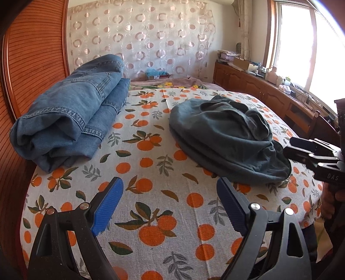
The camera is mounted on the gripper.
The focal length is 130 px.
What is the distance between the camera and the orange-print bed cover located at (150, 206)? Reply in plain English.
125 mm from the camera.
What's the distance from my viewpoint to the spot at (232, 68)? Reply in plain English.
Around 1389 mm.
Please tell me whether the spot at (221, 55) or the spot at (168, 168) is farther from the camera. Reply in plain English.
The spot at (221, 55).
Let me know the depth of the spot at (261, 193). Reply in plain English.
Looks like 135 mm.
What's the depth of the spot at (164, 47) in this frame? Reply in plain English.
Looks like 1447 mm.
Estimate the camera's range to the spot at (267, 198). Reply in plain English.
It's roughly 129 mm from the lens.
